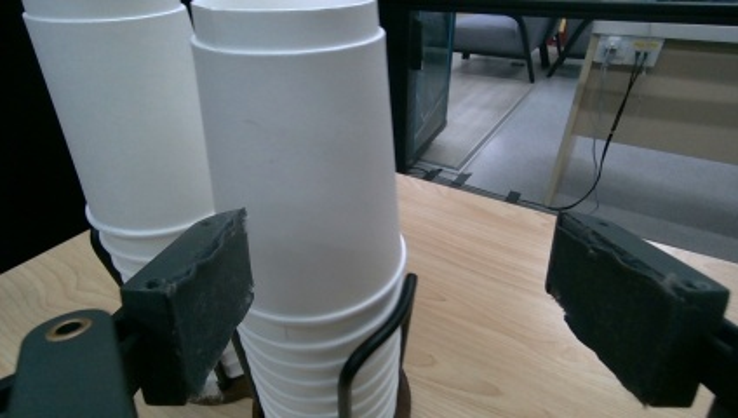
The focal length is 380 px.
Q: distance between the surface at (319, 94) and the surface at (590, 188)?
1.83 m
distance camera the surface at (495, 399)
0.26 m
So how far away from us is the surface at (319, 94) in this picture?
0.12 m
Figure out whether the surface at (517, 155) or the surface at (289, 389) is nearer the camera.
the surface at (289, 389)
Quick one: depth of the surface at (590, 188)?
1.65 m
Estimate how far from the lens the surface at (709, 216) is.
1.52 m
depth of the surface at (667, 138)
1.23 m
